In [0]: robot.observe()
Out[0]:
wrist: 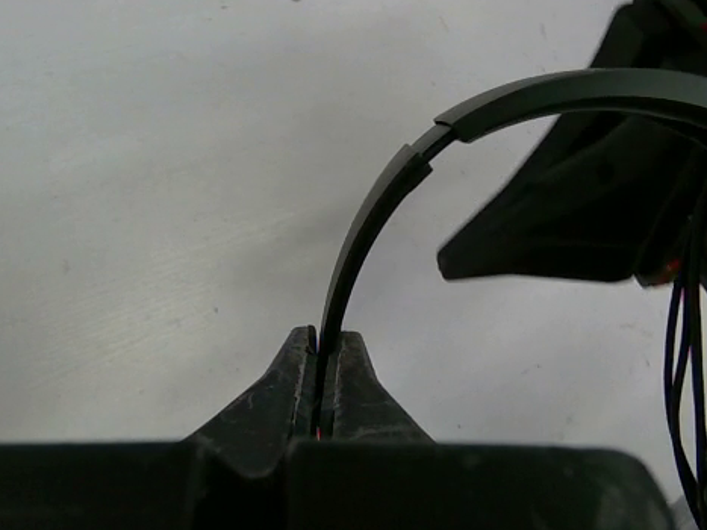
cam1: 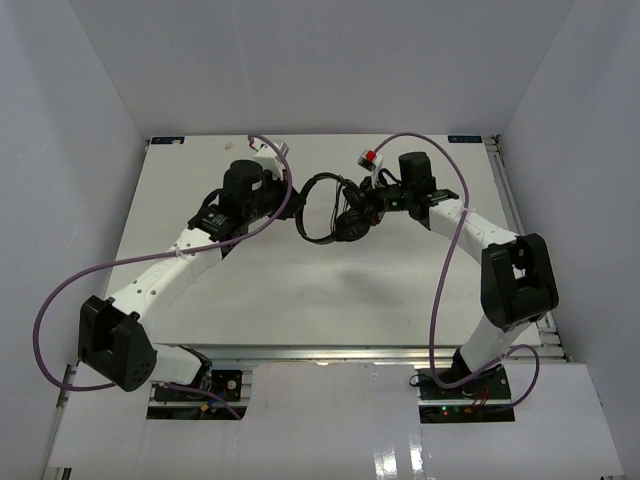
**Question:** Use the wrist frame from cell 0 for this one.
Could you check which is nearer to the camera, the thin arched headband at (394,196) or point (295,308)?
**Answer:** The thin arched headband at (394,196).

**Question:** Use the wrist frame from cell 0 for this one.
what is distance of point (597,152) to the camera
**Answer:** 21.8 cm.

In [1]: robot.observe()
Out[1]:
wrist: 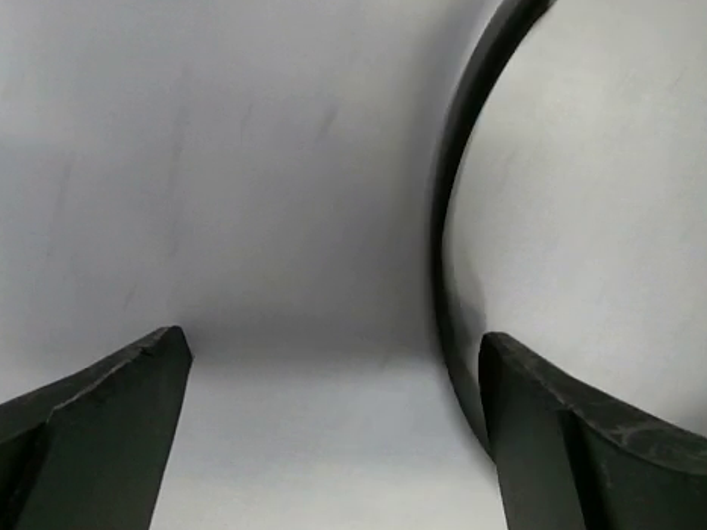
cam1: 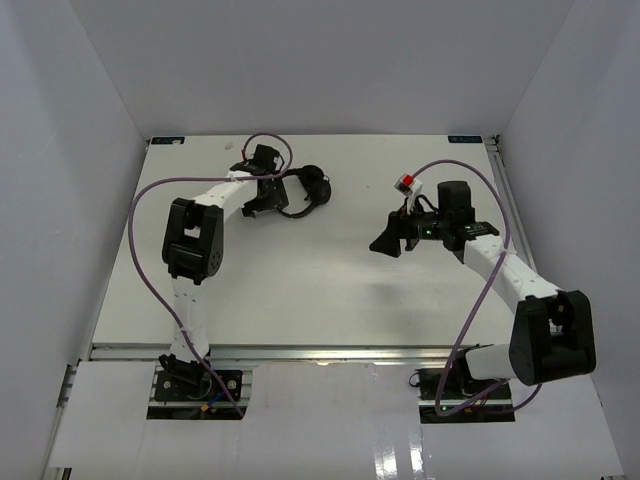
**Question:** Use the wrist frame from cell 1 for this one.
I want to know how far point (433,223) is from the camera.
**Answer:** 14.2 cm.

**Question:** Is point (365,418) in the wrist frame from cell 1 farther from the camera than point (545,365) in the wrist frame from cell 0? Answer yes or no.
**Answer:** No.

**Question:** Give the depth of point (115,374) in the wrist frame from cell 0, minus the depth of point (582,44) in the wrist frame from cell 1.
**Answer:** 20.7 cm.

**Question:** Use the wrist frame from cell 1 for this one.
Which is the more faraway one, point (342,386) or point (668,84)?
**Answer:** Point (342,386).

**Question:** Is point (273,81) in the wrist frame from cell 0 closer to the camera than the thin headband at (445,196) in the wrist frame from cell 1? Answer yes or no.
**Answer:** No.

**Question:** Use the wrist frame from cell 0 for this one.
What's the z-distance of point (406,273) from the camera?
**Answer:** 42.4 cm.

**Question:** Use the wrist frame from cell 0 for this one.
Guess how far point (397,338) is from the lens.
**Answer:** 41.0 cm.

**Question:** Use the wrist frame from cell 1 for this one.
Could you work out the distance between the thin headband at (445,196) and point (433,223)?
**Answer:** 0.7 cm.

